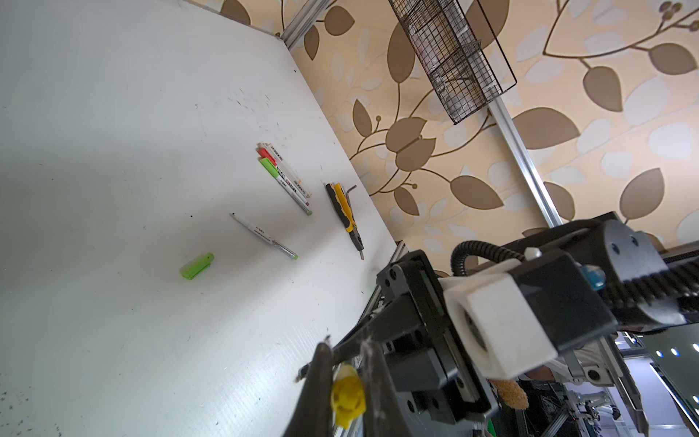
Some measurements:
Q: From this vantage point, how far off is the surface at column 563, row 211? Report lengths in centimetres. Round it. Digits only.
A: 64
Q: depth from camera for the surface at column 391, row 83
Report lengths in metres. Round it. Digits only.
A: 0.73
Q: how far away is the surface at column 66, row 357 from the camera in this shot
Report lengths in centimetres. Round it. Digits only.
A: 21
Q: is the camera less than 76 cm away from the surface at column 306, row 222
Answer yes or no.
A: Yes
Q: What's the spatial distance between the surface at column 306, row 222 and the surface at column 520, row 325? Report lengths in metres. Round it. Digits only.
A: 0.45
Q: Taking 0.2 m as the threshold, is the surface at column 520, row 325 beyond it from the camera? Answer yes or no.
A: No
